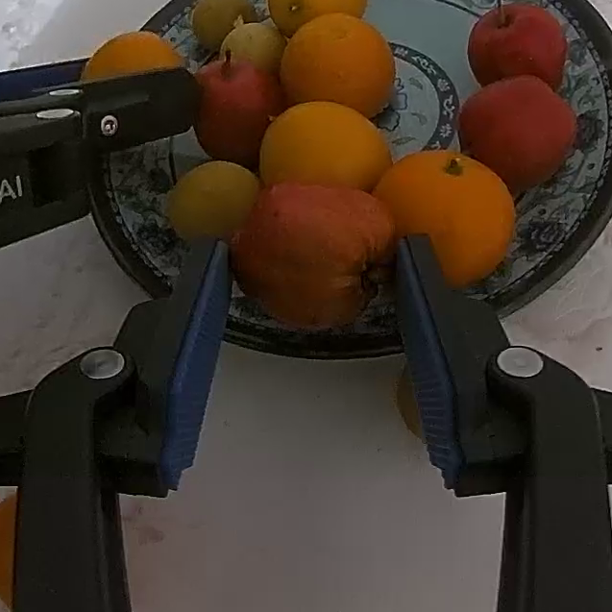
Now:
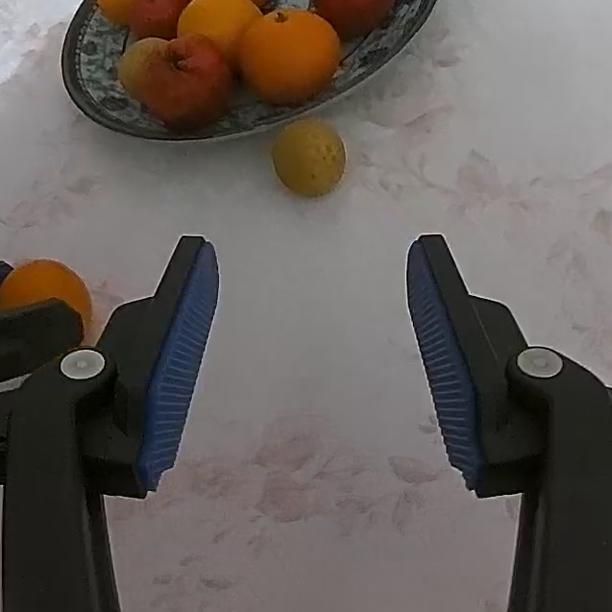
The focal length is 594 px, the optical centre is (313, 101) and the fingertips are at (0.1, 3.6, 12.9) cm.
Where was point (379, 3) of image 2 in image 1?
[561, 153]
